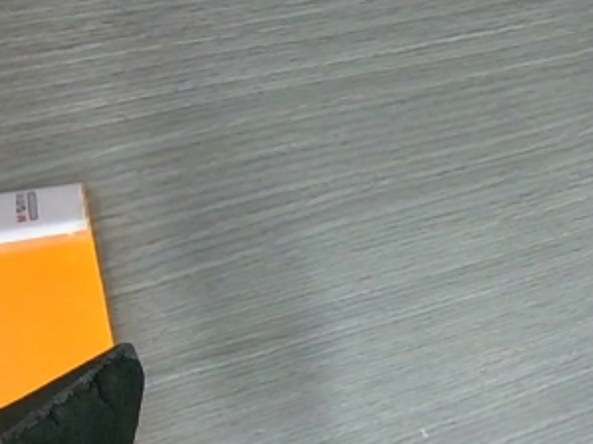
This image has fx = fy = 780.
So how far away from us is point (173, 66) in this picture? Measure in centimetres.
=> Point (173, 66) sits about 31 cm away.
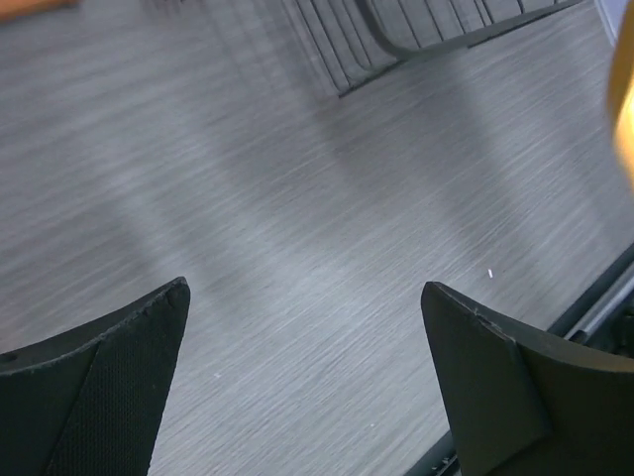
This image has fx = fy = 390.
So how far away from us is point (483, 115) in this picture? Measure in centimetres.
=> Point (483, 115) sits about 41 cm away.
